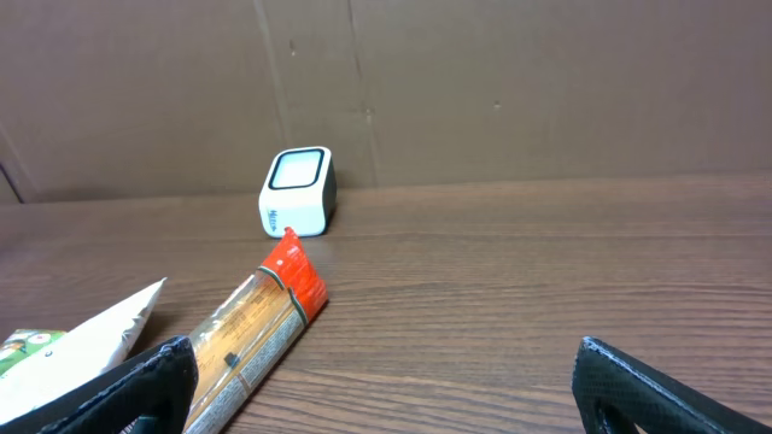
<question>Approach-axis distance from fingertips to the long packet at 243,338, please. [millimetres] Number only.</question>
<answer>159</answer>
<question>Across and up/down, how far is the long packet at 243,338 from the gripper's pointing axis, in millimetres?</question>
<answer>left: 107 and down: 137</answer>
